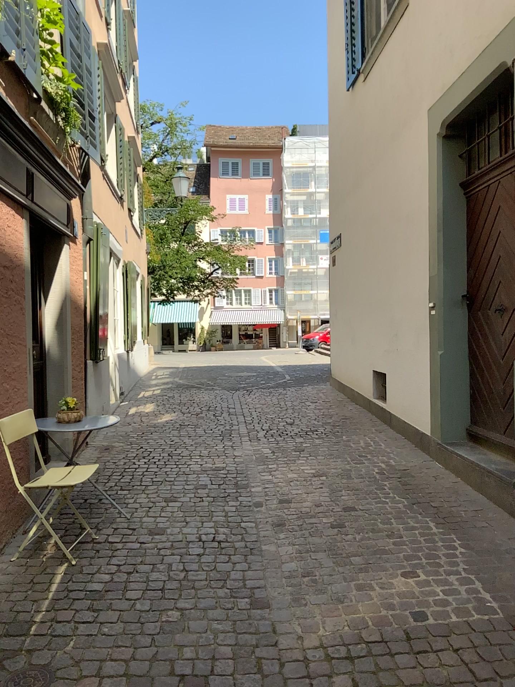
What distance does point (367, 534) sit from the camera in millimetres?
3549

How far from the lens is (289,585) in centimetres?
295

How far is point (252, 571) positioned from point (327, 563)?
1.38 feet

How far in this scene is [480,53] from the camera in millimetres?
4109

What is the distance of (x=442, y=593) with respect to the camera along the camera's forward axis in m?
2.81

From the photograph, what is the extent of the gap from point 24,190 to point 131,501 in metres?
2.28

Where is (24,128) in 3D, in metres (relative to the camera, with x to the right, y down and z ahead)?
(-1.53, -1.39, 3.74)

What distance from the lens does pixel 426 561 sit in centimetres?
316

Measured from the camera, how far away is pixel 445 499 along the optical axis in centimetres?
409

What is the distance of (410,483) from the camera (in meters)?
4.46

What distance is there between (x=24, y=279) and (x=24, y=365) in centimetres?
57

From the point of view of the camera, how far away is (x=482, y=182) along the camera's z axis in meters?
4.72

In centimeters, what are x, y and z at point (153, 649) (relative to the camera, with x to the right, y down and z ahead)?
(-45, 130, 241)

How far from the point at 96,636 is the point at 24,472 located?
1335mm

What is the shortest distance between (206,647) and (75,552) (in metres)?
1.18

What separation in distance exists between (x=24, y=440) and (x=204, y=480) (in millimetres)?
1639

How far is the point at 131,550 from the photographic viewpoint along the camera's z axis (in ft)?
11.0

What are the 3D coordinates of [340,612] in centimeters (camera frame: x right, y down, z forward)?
(39, 127, 269)
